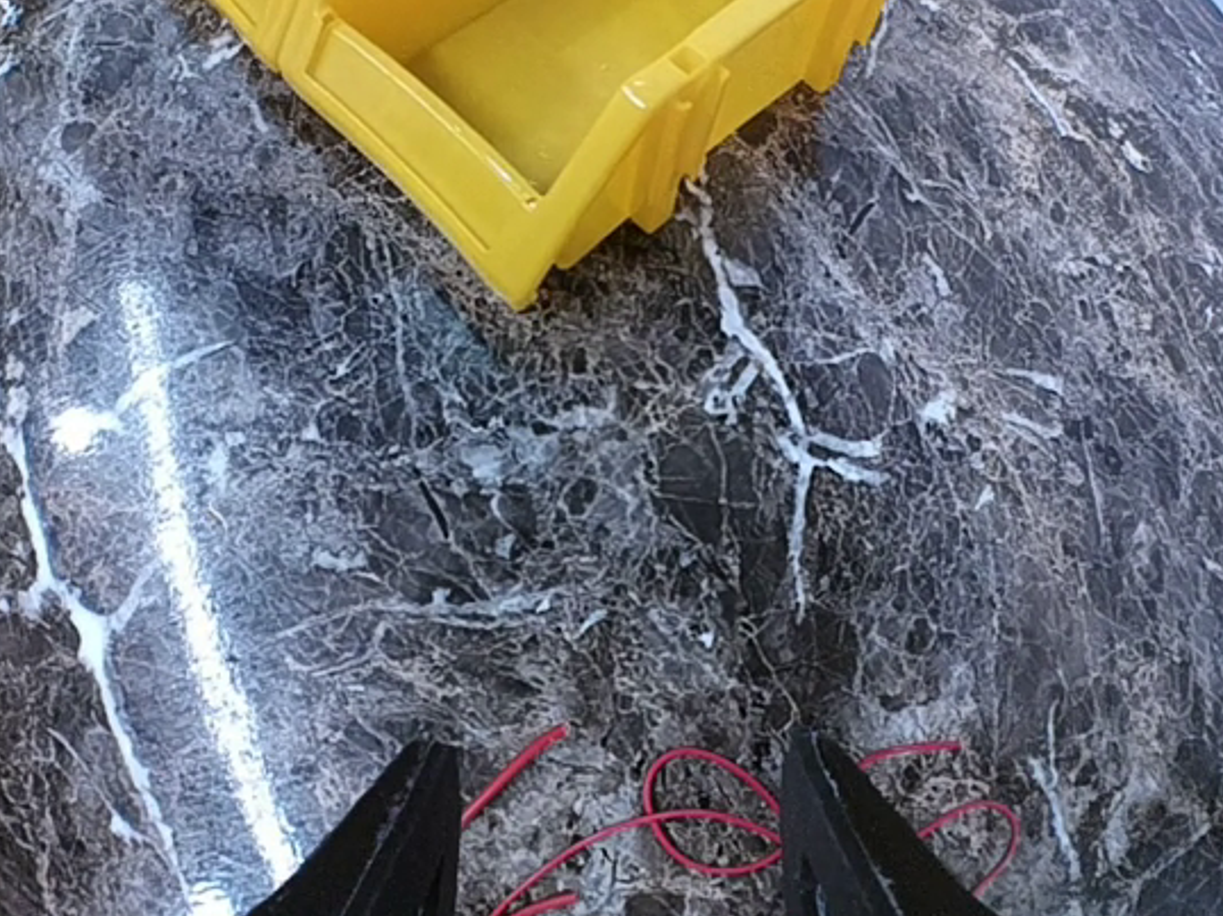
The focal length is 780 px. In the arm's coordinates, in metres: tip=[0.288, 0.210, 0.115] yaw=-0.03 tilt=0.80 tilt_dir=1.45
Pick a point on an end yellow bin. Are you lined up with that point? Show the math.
End yellow bin: at (535, 19)
Spot straight below the gripper: (584, 717)
Gap right in the picture ≈ -0.022 m
Gap up in the picture ≈ 0.231 m
Picture right, in the arm's axes = (cos(yaw), sin(yaw)) = (cos(-0.03), sin(-0.03)) = (1.000, -0.030)
Picture up, in the arm's axes = (-sin(yaw), cos(yaw)) = (0.030, 1.000)
Move = gap right · picture right + gap up · picture up = -0.022 · (1.000, -0.030) + 0.231 · (0.030, 1.000) = (-0.015, 0.232) m
Goal = tip + move = (0.288, 0.210) + (-0.015, 0.232) = (0.273, 0.442) m
Length of the move = √((-0.015)² + 0.232²) = 0.232 m
Lined up (within 0.02 m)? 0.232 ≥ 0.02, so no
